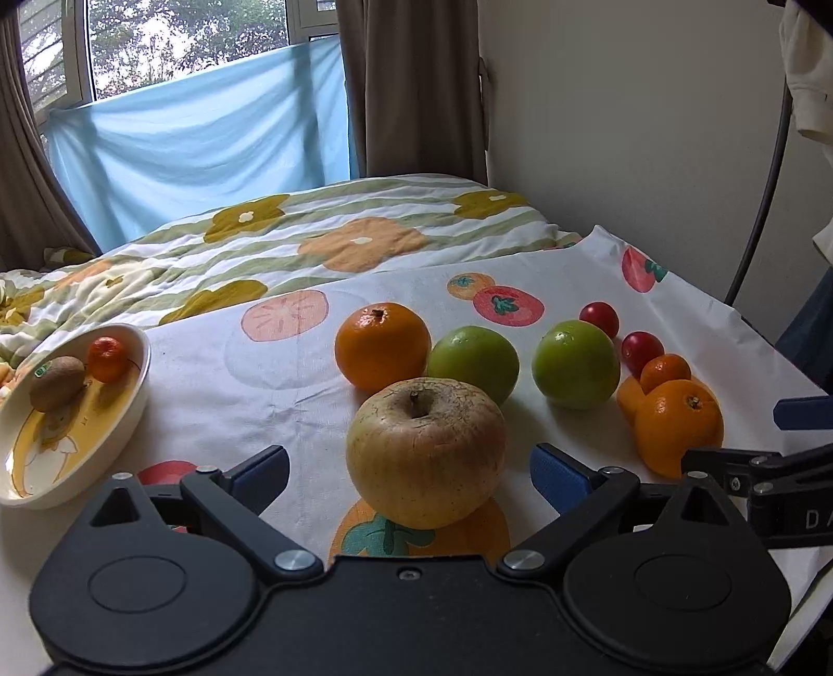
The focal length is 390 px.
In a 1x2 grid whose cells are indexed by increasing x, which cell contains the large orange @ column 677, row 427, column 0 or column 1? column 1
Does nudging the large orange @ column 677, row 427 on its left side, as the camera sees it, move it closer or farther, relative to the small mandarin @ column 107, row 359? farther
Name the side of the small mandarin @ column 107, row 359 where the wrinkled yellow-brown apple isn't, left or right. left
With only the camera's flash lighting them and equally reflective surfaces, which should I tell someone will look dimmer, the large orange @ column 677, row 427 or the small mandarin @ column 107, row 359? the small mandarin
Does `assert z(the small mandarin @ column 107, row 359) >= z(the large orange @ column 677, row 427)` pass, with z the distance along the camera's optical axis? yes
